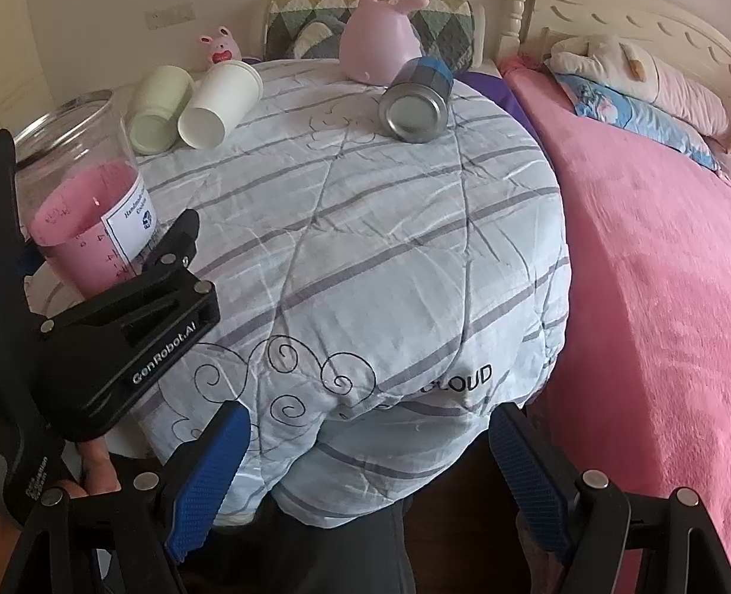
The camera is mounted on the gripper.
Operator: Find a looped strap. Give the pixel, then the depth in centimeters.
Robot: looped strap not found
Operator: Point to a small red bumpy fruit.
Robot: not found
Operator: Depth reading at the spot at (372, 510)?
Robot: 27.9 cm
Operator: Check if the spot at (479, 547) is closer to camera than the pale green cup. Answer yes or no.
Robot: no
